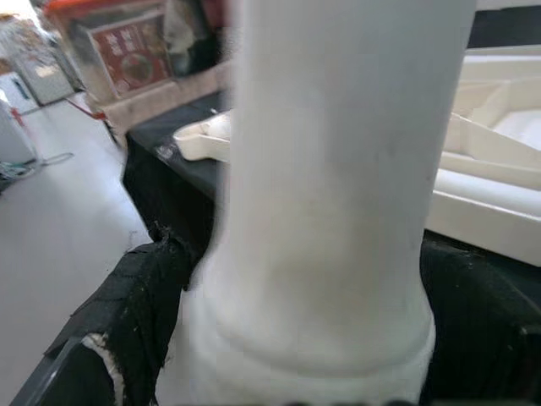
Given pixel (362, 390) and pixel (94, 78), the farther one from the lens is pixel (94, 78).
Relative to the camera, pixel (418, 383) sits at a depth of 0.067 m.
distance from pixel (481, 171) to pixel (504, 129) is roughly 0.124 m
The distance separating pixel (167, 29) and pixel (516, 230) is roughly 1.044 m.
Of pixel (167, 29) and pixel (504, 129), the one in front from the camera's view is pixel (504, 129).
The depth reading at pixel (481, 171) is 0.252 m.
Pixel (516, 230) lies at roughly 0.205 m from the camera.
